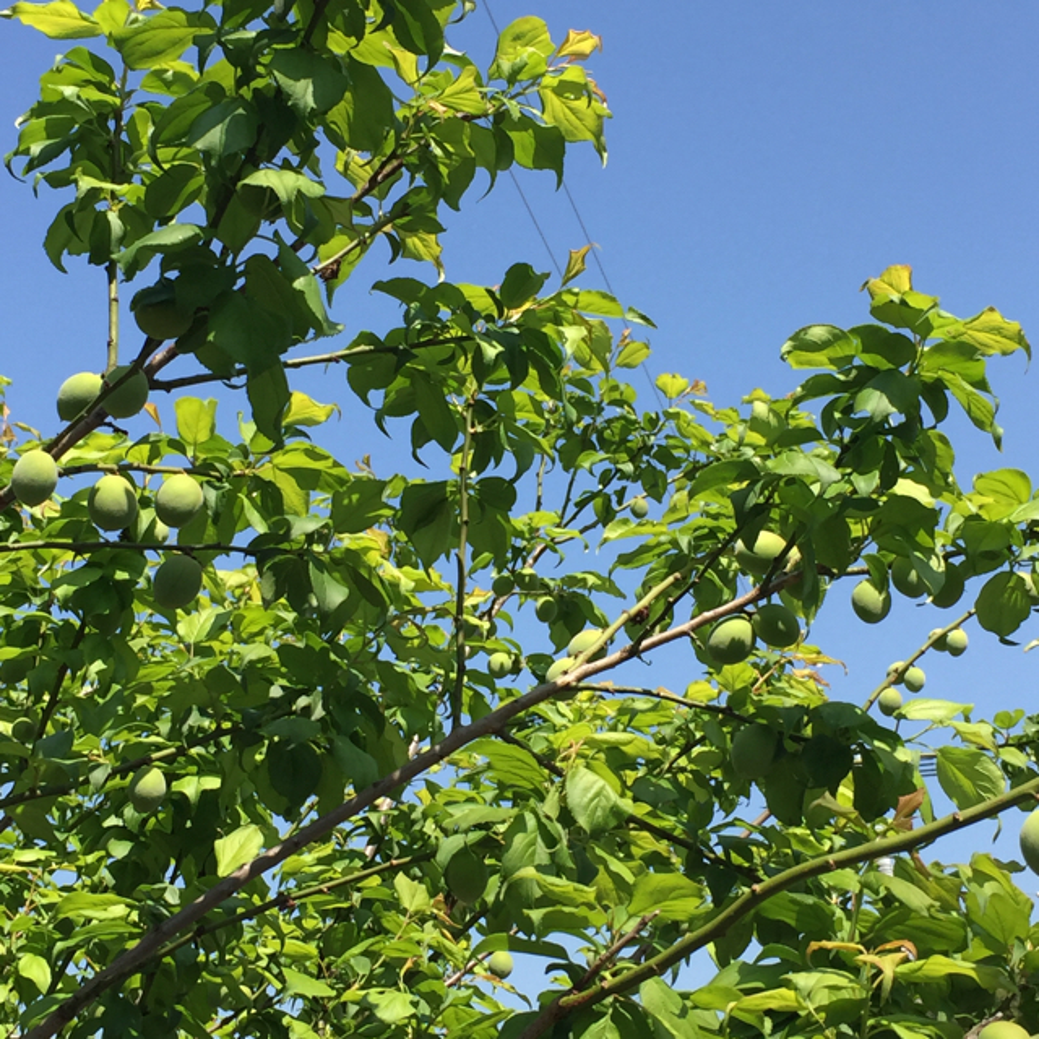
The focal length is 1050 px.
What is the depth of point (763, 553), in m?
2.447
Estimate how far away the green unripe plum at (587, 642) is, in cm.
355.2
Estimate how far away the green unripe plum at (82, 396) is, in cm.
234.6
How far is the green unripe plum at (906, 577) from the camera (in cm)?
238.7
